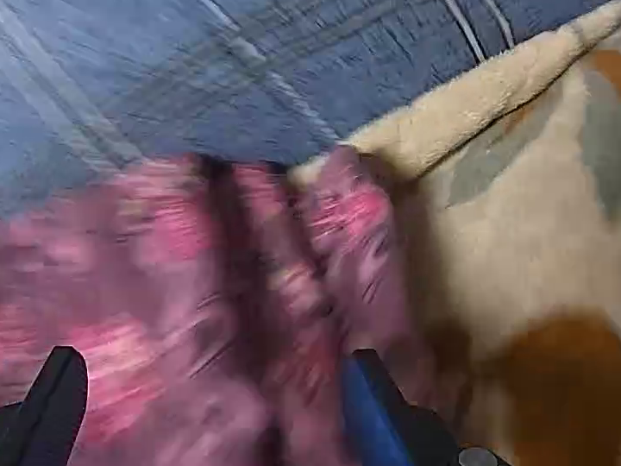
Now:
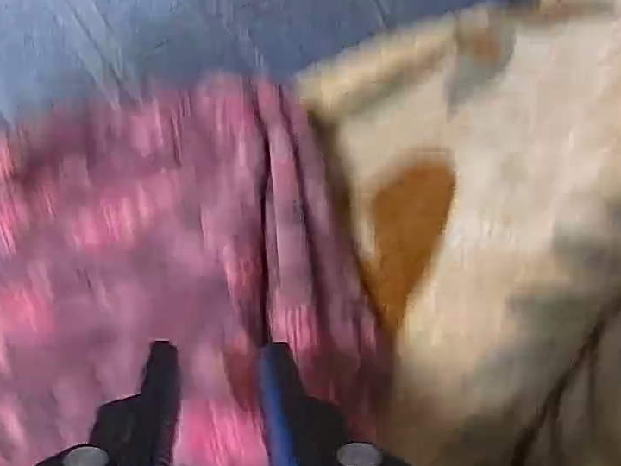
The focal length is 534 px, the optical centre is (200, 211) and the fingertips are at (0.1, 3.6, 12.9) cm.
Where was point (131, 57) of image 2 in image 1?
[126, 127]
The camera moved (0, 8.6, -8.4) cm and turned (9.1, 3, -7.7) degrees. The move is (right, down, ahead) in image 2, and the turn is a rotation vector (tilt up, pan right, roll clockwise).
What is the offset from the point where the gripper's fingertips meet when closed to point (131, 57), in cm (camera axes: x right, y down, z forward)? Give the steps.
Same point in image 1: (126, 127)
Lens distortion: small
Corrected for the turn = (126, 127) rotated by (-9.1, -3, 7.7) degrees = (105, 201)
Disparity in y = 201 - 57 = 144 px
Pixels from centre = 201 - 211 = -10 px
Depth = (focal length · move down - pixels from centre · move ahead) / disparity = (534 · 8.6 - (-10) · (-8.4)) / 144 = (4592.4 - 84) / 144 = 4508.4 / 144 = 31.3 cm
Right of the camera ≈ -4.2 cm
Down from the camera ≈ -9.3 cm
From the fingertips = (right, down, depth) - fingertips = (-4.2, -9.3, 31.3) - (0.1, 3.6, 12.9) = (-4.3, -12.9, 18.4) cm
Between the fingers? no
